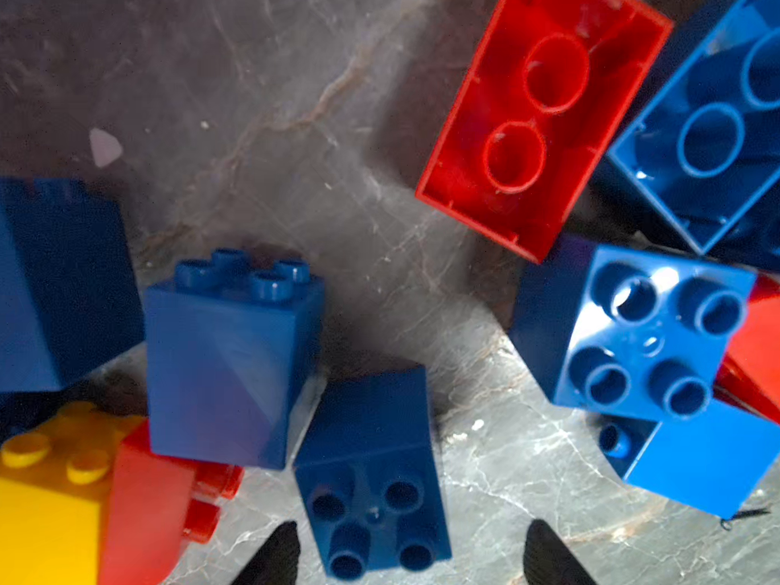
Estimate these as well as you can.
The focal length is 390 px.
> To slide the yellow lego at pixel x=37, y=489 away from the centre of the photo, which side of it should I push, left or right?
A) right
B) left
A
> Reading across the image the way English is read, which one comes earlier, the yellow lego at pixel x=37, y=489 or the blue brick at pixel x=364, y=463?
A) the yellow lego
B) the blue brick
A
